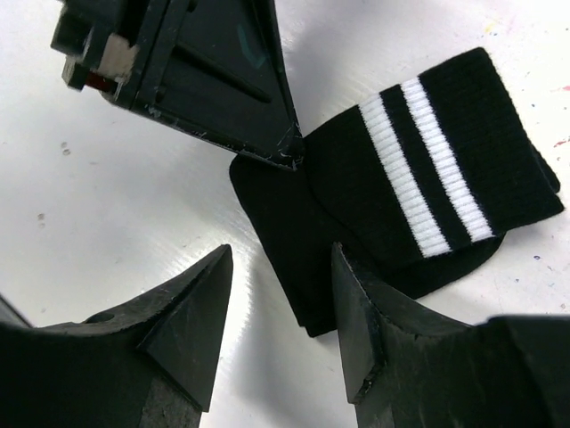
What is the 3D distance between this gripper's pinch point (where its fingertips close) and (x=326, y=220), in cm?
2.7

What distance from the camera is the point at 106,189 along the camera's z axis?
0.191 m

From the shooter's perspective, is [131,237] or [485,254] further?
[131,237]

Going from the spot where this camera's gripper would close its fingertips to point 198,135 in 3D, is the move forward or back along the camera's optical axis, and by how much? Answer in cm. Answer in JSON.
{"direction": "back", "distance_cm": 2.8}

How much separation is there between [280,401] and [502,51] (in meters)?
0.198

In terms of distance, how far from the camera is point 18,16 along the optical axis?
223 mm

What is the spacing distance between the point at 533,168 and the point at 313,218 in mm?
91

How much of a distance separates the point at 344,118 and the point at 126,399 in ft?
0.441

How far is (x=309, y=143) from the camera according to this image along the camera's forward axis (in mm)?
165

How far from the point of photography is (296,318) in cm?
16.0

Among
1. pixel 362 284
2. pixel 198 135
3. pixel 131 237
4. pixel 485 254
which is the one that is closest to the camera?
pixel 362 284

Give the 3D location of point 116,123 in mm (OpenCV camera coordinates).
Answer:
(-100, -50, 197)

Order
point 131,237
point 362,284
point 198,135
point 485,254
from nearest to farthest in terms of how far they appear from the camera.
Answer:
point 362,284 → point 198,135 → point 485,254 → point 131,237

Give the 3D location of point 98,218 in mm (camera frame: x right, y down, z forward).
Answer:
(-105, 4, 188)

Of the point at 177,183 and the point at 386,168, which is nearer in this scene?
the point at 386,168

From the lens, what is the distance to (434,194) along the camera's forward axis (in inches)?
5.74

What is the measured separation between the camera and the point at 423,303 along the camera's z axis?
0.155 m

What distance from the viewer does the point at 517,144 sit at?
5.51 inches

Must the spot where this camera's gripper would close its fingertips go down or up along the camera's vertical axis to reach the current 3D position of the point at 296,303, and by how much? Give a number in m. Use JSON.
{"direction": "down", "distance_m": 0.023}

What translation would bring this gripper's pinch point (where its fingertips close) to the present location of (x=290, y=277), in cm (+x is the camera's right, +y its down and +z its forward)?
(0.5, 1.1, 1.0)

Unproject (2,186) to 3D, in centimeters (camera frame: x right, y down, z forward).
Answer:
(-16.9, -1.5, 20.2)

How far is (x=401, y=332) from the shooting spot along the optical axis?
62 mm

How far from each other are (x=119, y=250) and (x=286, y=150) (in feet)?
0.340

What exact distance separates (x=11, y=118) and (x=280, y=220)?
0.598 ft

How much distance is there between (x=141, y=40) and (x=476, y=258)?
150 mm

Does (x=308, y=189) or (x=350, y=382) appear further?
(x=308, y=189)

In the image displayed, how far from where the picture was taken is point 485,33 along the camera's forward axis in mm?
173
